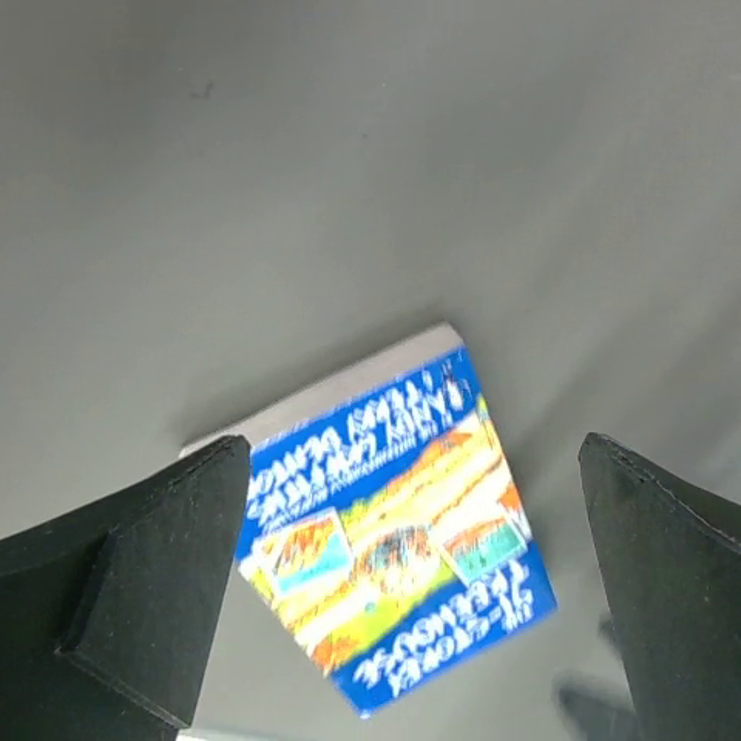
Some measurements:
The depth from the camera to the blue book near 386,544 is 29.3 cm.
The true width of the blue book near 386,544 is 13.2 cm.
